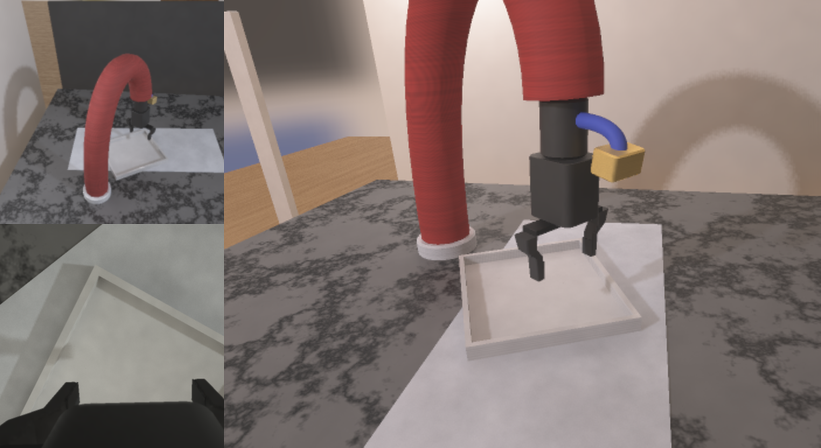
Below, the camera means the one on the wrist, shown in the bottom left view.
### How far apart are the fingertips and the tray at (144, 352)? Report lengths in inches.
2.2

